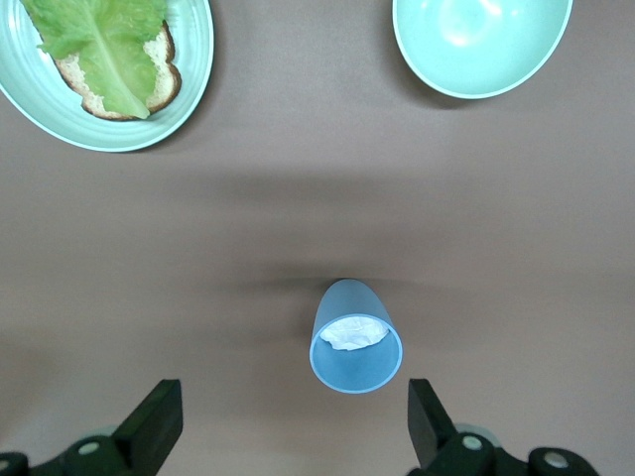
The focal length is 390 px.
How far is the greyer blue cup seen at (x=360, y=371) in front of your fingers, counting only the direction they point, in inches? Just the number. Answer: 7.5
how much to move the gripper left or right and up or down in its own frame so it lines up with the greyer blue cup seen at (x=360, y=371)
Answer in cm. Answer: right: 4.8 and down: 7.6
